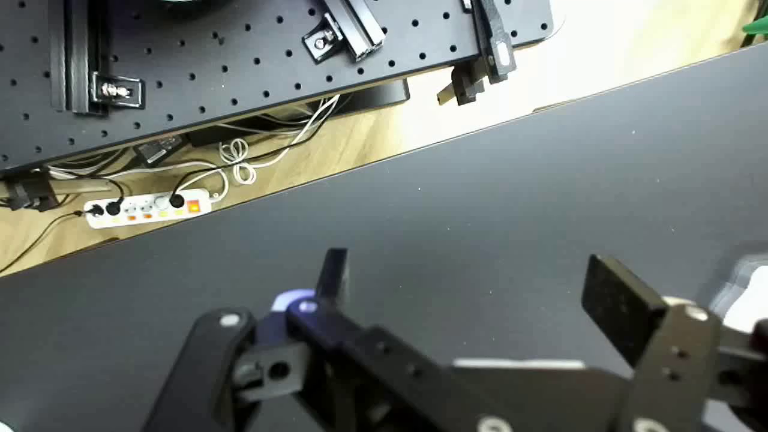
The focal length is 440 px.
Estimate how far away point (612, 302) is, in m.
0.141
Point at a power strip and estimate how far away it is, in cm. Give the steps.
Location: (149, 207)
Opposite edges: (85, 215), (212, 201)
Apparent span = sqrt((212 - 85)**2 + (215 - 201)**2) = 128 px
Actual span ~ 34.0 cm
Distance from the camera = focal length * actual span / apparent span = 440 * 34.0 / 128 = 116.9 cm
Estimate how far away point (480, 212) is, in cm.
51.8
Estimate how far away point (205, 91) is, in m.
0.416
